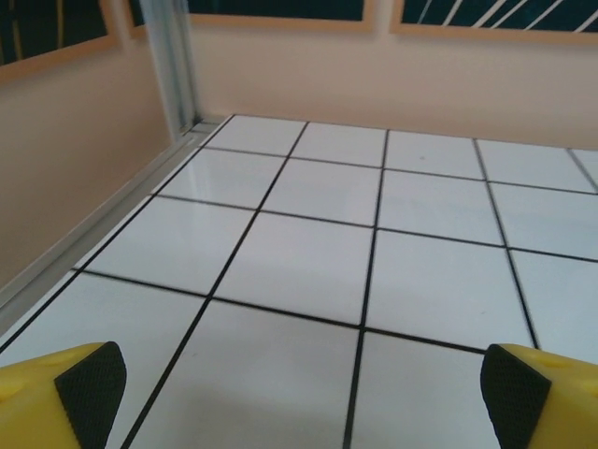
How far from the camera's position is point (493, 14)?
37.8 centimetres

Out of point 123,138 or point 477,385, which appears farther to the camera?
point 123,138

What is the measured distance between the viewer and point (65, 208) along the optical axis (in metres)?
0.34

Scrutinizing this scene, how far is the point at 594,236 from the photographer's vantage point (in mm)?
296

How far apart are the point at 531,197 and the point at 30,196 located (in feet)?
1.46

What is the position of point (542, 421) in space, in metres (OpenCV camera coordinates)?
(0.049, 0.039, 0.073)

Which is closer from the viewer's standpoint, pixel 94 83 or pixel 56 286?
pixel 56 286

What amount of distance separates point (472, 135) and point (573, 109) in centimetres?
10.3

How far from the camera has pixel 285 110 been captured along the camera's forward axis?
1.597ft

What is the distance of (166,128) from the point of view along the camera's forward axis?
493mm

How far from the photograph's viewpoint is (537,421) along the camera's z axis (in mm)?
74

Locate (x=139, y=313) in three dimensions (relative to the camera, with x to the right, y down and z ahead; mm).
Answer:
(-100, 55, 233)

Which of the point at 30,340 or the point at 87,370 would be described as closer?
the point at 87,370

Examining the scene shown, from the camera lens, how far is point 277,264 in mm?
269

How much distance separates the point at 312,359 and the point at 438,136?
0.34 m

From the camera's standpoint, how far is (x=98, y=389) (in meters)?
0.09

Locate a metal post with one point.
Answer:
[178,65]

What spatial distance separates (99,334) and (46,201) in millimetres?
173
